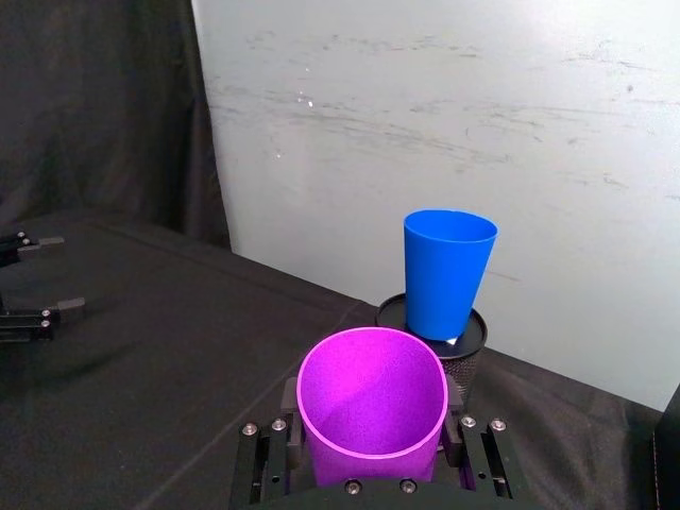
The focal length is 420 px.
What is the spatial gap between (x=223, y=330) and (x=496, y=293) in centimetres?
47.4

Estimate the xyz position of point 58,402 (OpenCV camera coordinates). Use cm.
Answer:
(-24.5, 12.8, 36.2)

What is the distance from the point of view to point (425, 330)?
0.305m

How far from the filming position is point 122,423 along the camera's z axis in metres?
0.344

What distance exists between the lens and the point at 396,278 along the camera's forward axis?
0.831 metres

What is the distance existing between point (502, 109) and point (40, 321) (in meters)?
0.607

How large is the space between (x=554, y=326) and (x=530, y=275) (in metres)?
0.095

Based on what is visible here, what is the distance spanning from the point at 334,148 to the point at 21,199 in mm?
560

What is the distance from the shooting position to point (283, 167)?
2.943 ft

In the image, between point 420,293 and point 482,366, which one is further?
point 482,366

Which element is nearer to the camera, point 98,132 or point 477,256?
point 477,256

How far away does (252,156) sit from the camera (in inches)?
36.95

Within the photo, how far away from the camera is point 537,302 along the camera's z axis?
26.84 inches

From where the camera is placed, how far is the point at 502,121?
0.612 metres

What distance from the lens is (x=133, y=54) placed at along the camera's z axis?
78.8 centimetres

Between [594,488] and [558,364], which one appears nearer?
[594,488]

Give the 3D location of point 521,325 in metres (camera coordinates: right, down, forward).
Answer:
(0.311, 0.120, 0.713)

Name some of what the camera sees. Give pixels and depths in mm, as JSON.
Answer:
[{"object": "purple cup", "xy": [373, 409], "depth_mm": 172}]
